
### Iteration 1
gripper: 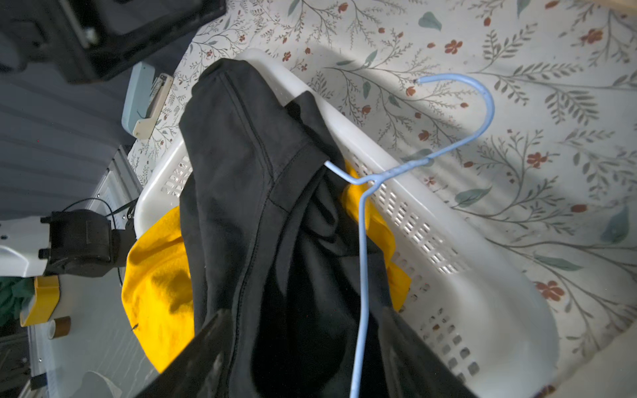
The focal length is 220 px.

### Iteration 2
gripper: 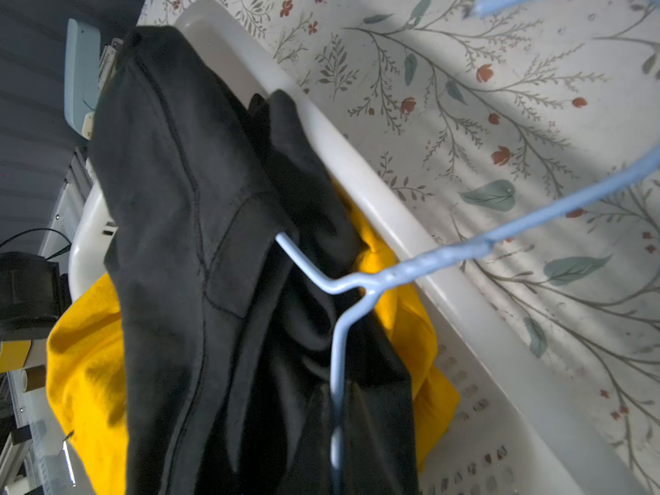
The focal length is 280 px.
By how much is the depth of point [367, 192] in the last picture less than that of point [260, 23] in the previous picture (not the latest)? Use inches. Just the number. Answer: 11.6
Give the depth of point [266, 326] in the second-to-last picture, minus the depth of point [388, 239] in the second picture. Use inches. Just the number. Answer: 1.7
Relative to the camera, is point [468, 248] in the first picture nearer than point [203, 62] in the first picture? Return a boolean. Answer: True
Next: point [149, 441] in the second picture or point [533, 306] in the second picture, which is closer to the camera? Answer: point [149, 441] in the second picture
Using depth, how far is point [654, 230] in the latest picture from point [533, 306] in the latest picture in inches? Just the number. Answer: 2.7
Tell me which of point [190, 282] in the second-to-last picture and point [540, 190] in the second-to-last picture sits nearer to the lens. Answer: point [540, 190] in the second-to-last picture
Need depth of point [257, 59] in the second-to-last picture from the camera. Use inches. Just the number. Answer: 9.5
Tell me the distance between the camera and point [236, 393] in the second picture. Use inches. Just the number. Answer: 4.9
